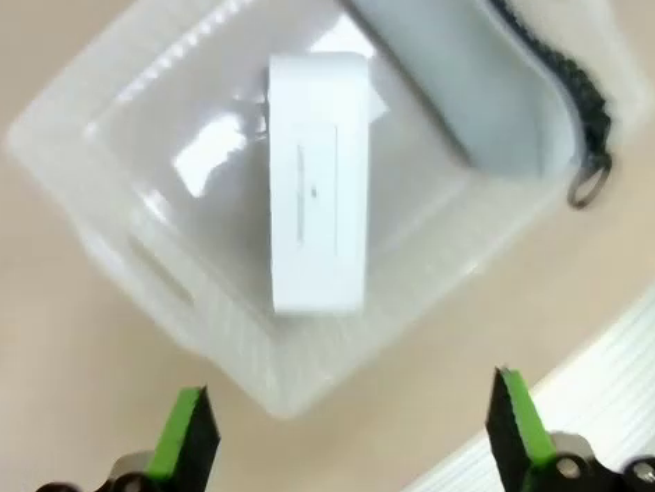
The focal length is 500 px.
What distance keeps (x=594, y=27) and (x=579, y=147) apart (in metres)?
0.146

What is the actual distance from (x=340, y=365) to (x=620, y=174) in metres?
0.272

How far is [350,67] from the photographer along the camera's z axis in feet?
0.736

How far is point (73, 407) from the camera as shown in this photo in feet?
1.079

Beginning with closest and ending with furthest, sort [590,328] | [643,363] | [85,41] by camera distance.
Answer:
[85,41] < [590,328] < [643,363]

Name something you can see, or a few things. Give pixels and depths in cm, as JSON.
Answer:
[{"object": "pouch", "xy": [449, 52], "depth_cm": 24.9}, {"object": "basket", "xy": [74, 163], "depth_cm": 25.2}, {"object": "clock", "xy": [318, 177], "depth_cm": 23.2}]

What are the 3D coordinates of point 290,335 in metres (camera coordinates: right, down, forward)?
(-0.024, 0.059, 0.327)

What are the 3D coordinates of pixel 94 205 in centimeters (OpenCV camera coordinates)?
(-12.1, -2.2, 24.3)

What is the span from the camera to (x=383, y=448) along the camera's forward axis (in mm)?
383

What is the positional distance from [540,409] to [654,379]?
0.687 feet

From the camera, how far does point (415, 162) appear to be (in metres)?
0.320

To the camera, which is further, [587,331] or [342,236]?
[587,331]

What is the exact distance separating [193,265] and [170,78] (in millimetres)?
117

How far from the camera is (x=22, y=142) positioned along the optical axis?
0.698 ft

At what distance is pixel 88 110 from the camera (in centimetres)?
25.8

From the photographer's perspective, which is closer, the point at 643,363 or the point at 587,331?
the point at 587,331

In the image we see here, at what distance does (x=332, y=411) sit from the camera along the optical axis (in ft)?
1.198

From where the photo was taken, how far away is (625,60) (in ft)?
1.069
